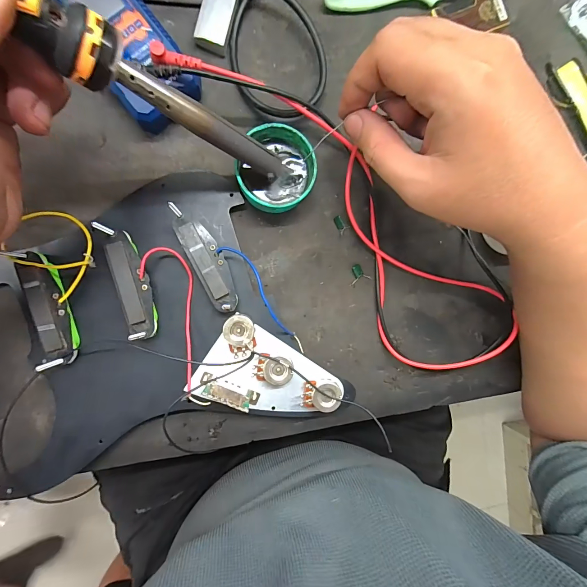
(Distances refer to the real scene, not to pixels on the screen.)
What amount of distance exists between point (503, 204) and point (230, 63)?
0.748 ft

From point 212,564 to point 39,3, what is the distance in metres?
0.357

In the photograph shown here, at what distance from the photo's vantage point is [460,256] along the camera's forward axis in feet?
0.909

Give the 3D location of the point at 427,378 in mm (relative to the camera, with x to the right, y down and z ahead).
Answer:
(125, 80, 280)

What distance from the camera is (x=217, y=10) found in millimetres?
229

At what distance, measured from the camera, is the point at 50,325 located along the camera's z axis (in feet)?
0.686

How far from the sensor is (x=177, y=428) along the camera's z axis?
0.247 metres

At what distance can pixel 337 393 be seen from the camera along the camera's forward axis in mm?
232

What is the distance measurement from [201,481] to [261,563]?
0.736ft

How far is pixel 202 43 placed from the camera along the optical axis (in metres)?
0.236

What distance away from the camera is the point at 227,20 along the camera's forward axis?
9.09 inches

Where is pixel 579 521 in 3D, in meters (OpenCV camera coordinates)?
(0.204, 0.162, 0.214)

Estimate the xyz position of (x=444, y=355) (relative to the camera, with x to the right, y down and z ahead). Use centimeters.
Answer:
(14.1, 5.8, 28.2)

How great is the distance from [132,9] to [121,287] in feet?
0.627

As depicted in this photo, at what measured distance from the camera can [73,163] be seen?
0.756 feet

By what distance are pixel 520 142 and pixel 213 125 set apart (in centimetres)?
16.7

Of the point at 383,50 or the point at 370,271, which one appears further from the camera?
the point at 370,271

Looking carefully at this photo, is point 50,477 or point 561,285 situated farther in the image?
point 50,477

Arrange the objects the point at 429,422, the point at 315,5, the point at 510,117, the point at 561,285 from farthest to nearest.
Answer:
the point at 429,422 → the point at 315,5 → the point at 561,285 → the point at 510,117

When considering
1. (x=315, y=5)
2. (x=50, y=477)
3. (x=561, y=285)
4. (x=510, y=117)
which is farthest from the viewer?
(x=315, y=5)

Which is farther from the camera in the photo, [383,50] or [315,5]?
[315,5]

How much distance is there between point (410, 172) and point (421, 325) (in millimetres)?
150

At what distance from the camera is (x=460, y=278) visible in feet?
0.903
